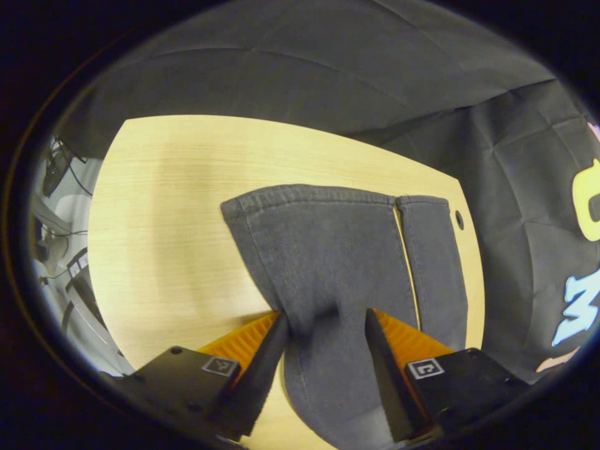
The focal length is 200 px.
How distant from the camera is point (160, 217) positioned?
0.482 ft

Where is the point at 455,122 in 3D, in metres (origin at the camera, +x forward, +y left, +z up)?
(0.732, -0.849, 0.682)

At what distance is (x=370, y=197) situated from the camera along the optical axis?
257mm

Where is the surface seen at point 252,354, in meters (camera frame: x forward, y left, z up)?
(0.084, 0.028, -0.078)

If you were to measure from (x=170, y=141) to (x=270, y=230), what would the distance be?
16.1 centimetres

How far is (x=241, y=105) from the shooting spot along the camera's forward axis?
64.0 cm

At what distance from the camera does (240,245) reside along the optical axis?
171mm

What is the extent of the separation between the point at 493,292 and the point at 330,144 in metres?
0.939

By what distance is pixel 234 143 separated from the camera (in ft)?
0.667

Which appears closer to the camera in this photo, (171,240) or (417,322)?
(171,240)

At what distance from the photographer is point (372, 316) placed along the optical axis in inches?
5.01

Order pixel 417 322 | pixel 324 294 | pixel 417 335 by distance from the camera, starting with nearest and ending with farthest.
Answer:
pixel 417 335
pixel 324 294
pixel 417 322

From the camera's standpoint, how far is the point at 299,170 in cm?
22.9

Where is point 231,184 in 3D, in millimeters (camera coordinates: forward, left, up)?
(188, 69, 45)

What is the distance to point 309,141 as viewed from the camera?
0.254 metres

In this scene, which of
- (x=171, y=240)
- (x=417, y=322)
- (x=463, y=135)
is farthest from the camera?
(x=463, y=135)

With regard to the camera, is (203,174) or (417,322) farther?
(417,322)

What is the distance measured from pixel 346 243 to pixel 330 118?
86.3 cm

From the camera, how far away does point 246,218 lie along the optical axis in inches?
6.75

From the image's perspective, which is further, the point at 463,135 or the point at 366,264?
the point at 463,135

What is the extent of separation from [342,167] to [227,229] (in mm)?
182

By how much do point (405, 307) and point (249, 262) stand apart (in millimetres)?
221

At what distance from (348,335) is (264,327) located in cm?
10.5
